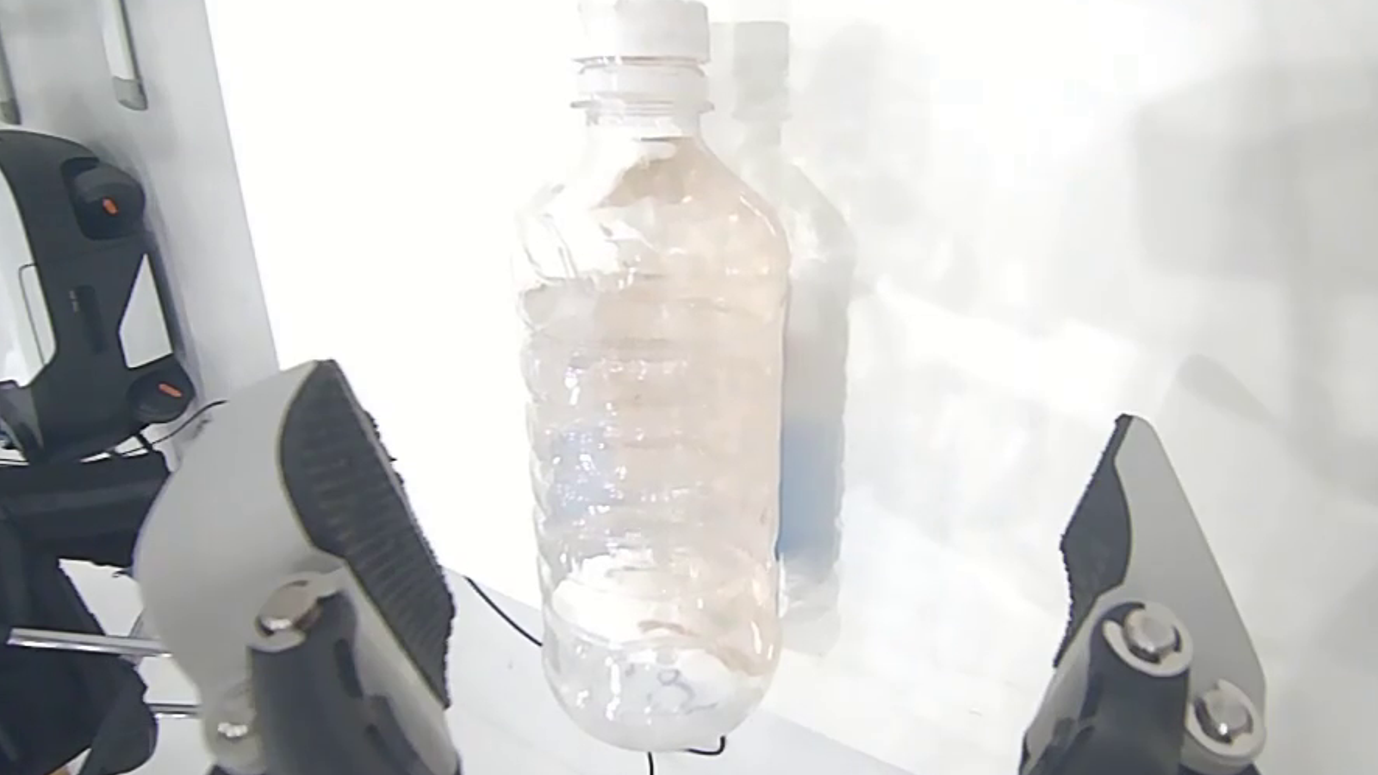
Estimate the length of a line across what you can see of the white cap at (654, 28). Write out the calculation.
Physical span ≈ 2.6 cm
Edge pixels: (581, 27), (709, 30)
Span in pixels = √((709 − 581)² + (30 − 27)²) = 128 px
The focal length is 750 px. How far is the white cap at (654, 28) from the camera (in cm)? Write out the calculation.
Depth = focal length × physical span / span in pixels = 750 × 2.6 / 128 = 15.2 cm
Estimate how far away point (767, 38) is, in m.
0.177
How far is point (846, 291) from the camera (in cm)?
18.8
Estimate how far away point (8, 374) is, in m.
1.374
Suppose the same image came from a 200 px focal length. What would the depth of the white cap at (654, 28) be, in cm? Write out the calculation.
Depth = focal length × physical span / span in pixels = 200 × 2.6 / 128 = 4.1 cm
